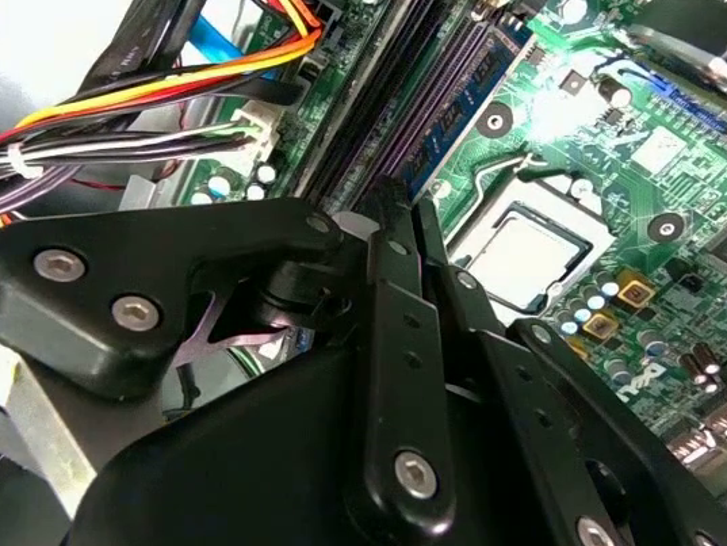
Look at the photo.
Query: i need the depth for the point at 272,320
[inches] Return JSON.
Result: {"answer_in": 4.5}
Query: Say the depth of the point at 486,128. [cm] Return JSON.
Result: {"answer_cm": 17.6}
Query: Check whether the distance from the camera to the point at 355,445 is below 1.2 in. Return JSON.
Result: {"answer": false}
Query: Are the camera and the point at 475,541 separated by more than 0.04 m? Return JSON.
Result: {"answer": true}
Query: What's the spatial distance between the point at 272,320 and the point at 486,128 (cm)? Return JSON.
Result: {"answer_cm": 10.3}
